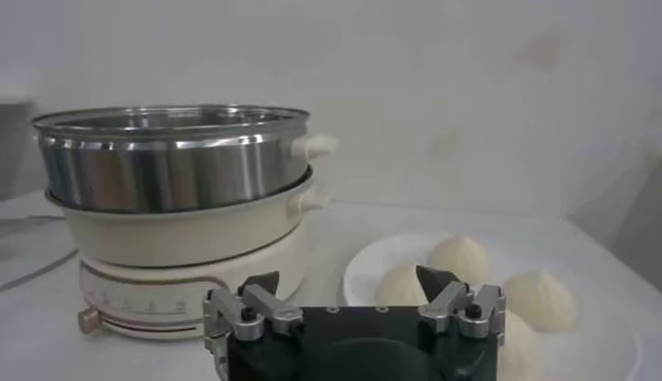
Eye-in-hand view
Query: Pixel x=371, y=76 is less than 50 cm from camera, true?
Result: no
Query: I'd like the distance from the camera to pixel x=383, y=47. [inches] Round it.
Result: approx. 26 in
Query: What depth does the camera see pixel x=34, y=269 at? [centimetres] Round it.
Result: approx. 48 cm
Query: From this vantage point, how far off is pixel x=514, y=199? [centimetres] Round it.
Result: approx. 70 cm
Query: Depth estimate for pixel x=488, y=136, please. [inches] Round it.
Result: approx. 26 in
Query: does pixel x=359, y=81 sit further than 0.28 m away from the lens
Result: yes
